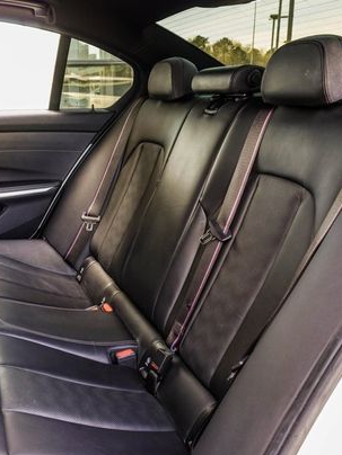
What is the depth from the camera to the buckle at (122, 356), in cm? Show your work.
Opposite edges: (110, 356), (137, 356)
Physical span across the line of sight ≈ 7.2 cm
Span in pixels = 137 - 110 = 27 px
Focal length ≈ 480 px
Depth = focal length × physical span / span in pixels = 480 × 7.2 / 27 = 128.0 cm
